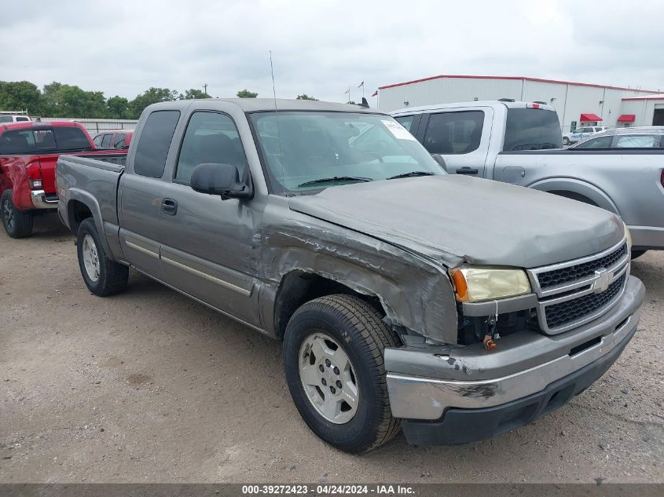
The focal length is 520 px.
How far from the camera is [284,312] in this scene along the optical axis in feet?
10.4

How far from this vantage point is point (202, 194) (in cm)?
359

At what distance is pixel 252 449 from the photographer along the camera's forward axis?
2.94 meters

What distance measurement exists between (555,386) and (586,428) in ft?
3.27

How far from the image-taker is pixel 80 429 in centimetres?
315

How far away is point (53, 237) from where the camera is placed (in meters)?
8.65

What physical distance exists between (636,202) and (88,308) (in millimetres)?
5311

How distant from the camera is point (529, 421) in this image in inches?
94.1

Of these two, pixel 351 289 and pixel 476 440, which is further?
pixel 351 289

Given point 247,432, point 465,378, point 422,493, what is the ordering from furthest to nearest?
point 247,432, point 422,493, point 465,378

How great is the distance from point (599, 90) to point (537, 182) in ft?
185

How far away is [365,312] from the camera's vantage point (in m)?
2.59

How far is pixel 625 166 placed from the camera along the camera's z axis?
16.0 ft

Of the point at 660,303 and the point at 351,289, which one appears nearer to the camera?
the point at 351,289

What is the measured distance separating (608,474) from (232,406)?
2188 millimetres

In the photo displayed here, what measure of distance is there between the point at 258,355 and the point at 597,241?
2.59 meters

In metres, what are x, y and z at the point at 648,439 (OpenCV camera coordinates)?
(1.81, 1.09, 2.98)

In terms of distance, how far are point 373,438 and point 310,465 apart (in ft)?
1.42

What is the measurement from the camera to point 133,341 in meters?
4.40

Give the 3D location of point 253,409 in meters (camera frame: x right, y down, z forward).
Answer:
(-0.50, 1.03, 3.36)

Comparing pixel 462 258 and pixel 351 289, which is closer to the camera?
pixel 462 258

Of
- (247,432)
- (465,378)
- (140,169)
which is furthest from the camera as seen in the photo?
(140,169)

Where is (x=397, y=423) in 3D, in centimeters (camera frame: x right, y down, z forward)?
(32, 85, 255)
